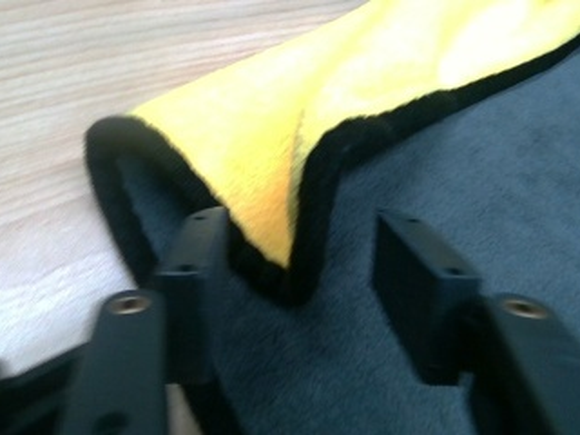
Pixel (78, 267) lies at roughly 12 centimeters from the camera.
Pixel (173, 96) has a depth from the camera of 16 centimeters.
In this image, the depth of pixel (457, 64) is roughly 22 centimeters.
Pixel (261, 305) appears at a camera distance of 11 centimeters.
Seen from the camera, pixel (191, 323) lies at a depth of 7 centimeters.
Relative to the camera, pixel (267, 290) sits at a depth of 12 centimeters.
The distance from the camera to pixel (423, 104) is 19 centimeters.
